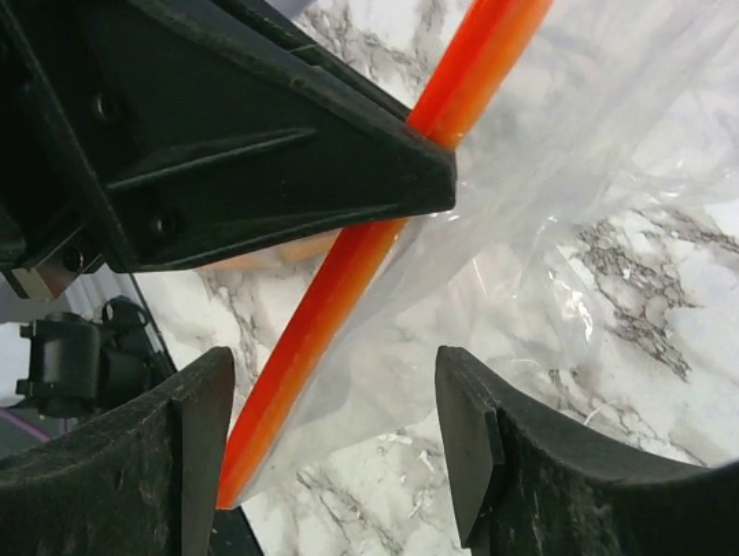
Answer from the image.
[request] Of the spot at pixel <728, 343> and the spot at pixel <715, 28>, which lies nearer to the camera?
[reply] The spot at pixel <728, 343> is the nearer one.
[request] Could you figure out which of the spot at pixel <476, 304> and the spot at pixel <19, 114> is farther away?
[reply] It would be the spot at pixel <476, 304>.
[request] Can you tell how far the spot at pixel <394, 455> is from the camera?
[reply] The spot at pixel <394, 455> sits about 18 inches away.
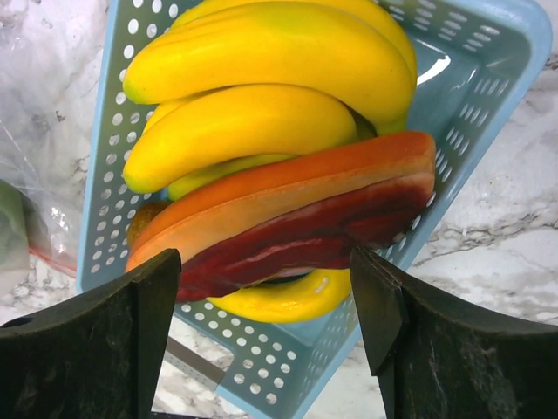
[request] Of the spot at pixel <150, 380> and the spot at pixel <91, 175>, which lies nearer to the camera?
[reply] The spot at pixel <150, 380> is the nearer one.
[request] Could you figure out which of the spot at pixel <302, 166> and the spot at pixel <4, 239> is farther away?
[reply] It would be the spot at pixel <4, 239>.
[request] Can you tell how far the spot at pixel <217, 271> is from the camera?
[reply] The spot at pixel <217, 271> sits about 9 inches away.
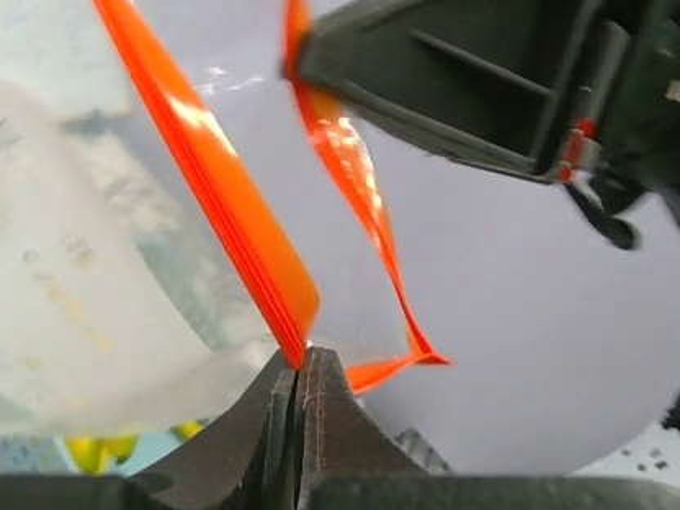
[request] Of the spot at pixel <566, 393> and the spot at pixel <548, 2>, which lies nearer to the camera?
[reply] The spot at pixel <548, 2> is the nearer one.
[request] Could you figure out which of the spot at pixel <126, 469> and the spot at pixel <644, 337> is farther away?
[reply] It would be the spot at pixel <644, 337>.
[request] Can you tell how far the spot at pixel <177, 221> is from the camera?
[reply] The spot at pixel <177, 221> sits about 32 inches away.
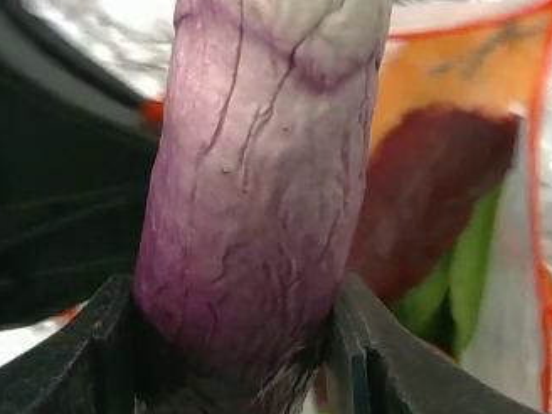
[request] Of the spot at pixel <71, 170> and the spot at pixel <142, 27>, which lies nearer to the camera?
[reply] The spot at pixel <71, 170> is the nearer one.
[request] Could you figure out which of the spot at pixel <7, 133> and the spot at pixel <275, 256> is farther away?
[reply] It would be the spot at pixel <7, 133>.
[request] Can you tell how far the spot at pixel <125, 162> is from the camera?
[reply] The spot at pixel <125, 162> sits about 6 inches away.
